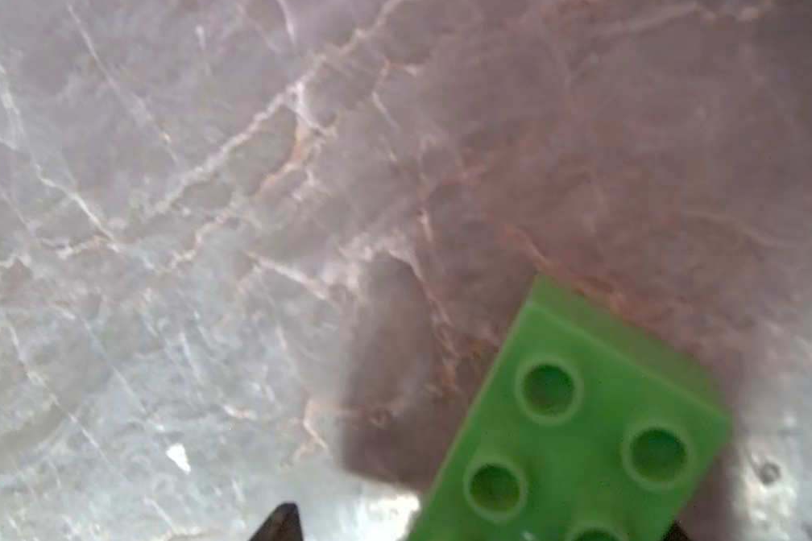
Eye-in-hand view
Operator: Left or right: which direction should I push the long green brick located at <582, 430> to close its gap with the photo's centre line?
Options: left | right
Robot: left
Operator: Does a leftward nudge carry the long green brick located at <582, 430> away from the centre or toward the centre of the image?
Options: toward the centre | away from the centre
Robot: toward the centre
